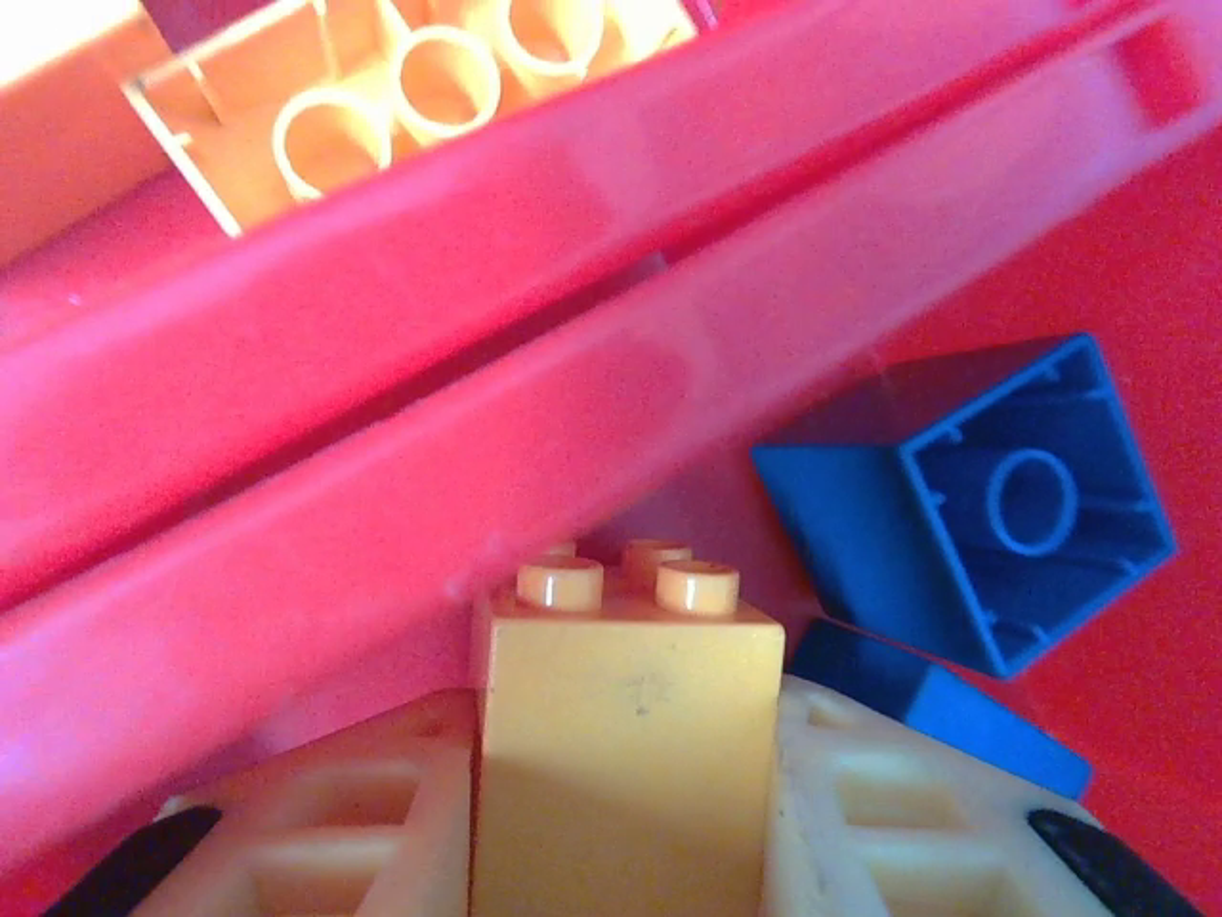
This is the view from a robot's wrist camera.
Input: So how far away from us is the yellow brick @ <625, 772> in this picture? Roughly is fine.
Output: Roughly 72 mm.
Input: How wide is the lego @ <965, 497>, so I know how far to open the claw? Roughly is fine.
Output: About 49 mm.
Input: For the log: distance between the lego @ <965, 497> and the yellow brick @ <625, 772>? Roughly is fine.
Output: The distance is about 56 mm.
